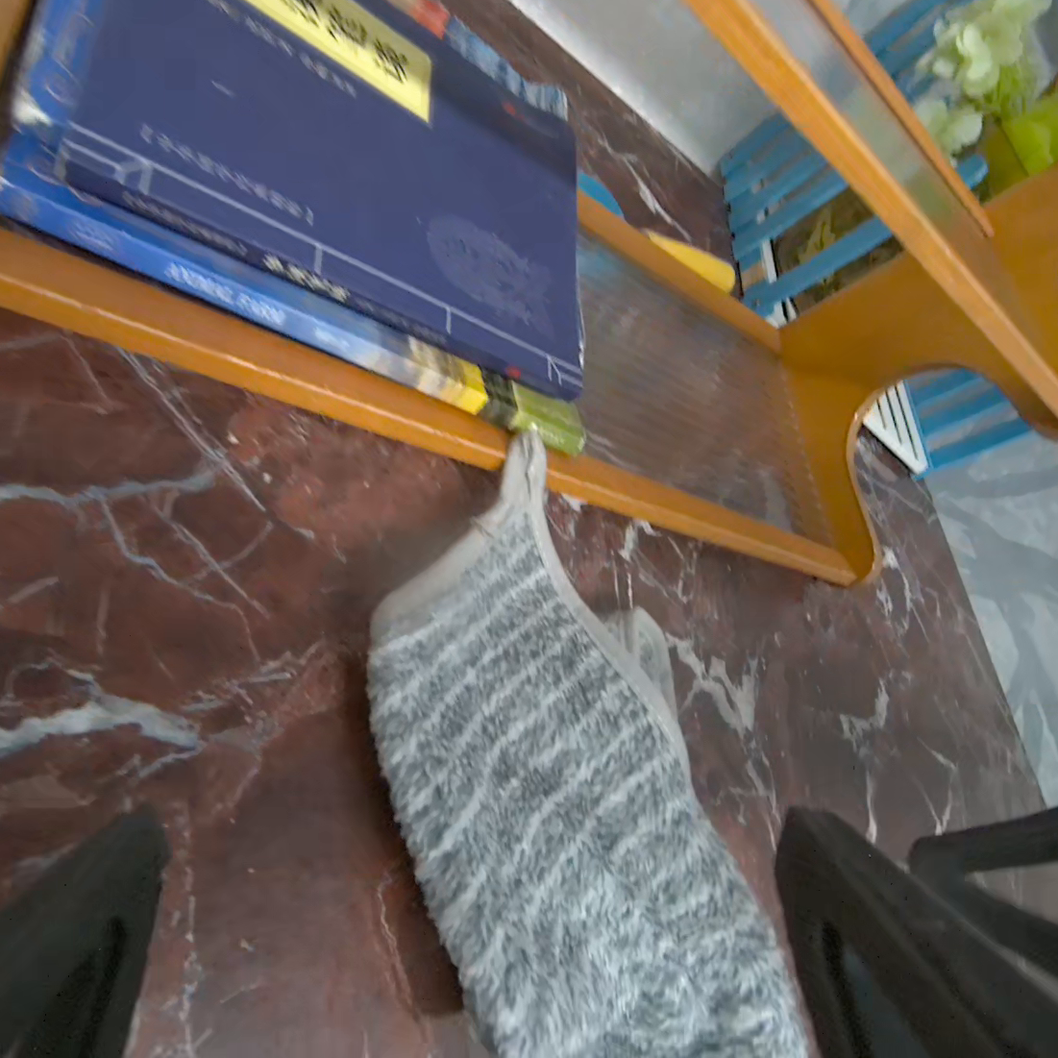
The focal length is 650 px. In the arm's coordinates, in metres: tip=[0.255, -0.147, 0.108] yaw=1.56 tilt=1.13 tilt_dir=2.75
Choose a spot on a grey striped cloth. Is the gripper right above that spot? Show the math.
Grey striped cloth: pixel (603, 923)
Spot straight below the gripper: (226, 860)
Gap right in the image ≈ 0.109 m
Gap up in the image ≈ -0.015 m
Image right, in the arm's axes = (cos(yaw), sin(yaw)) = (cos(1.56), sin(1.56)) = (0.011, 1.000)
Image up, in the arm's axes = (-sin(yaw), cos(yaw)) = (-1.000, 0.011)
Move = gap right × image right + gap up × image up = 0.109 × (0.011, 1.000) + (-0.015) × (-1.000, 0.011) = (0.016, 0.109) m
New position = tip + move = (0.255, -0.147) + (0.016, 0.109) = (0.271, -0.038) m
Distance to move = √(0.016² + 0.109²) = 0.110 m
Lined up (within 0.02 m)? 0.110 ≥ 0.02, so no
